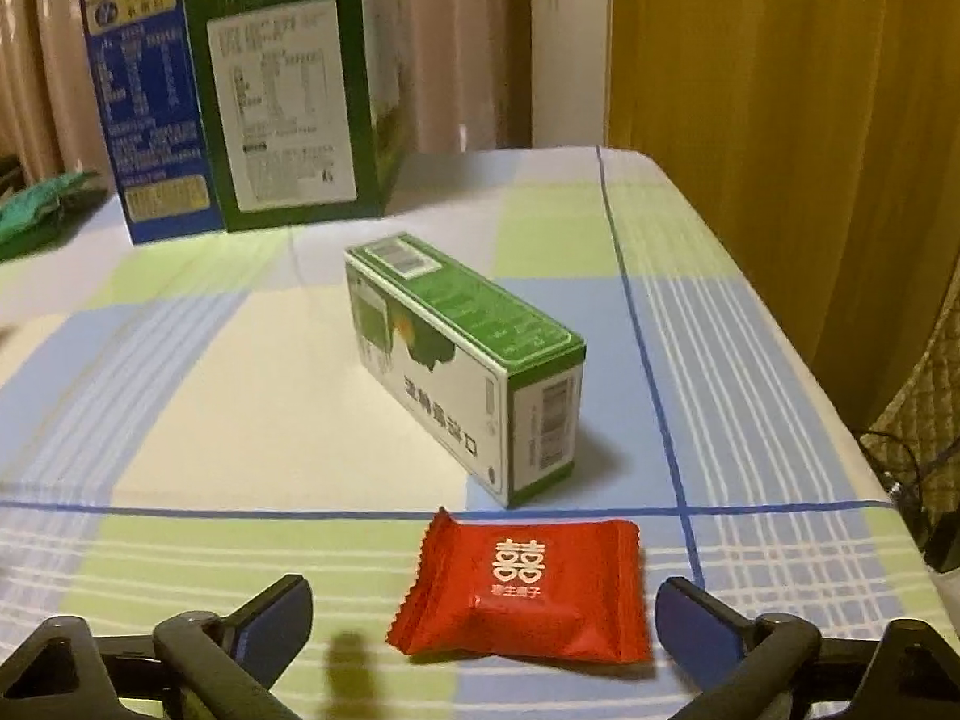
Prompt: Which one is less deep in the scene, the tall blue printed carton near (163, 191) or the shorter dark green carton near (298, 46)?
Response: the shorter dark green carton

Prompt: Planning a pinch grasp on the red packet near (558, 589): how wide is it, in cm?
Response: 3.8 cm

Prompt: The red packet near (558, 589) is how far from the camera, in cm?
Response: 16.2 cm

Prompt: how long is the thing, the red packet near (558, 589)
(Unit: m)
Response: 0.065 m

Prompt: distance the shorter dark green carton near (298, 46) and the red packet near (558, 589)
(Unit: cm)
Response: 37.3 cm

